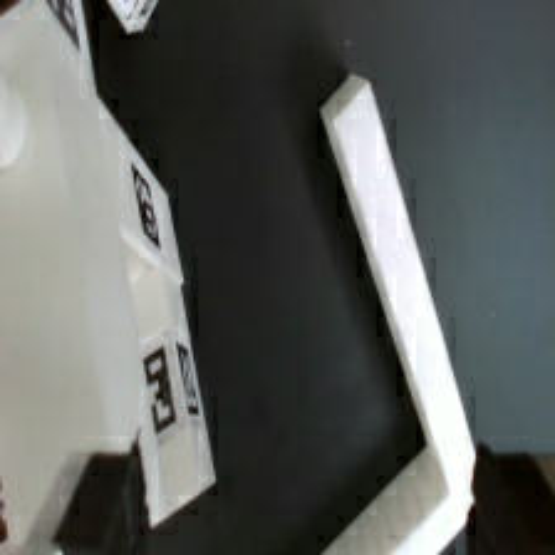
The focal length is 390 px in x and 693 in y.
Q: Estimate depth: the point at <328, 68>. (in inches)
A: Approx. 8.5 inches.
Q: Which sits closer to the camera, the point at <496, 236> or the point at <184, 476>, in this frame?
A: The point at <184, 476>.
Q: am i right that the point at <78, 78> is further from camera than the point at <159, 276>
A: No.
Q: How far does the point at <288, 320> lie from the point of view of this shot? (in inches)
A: Approx. 9.5 inches.
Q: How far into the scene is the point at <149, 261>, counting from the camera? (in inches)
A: Approx. 6.8 inches.
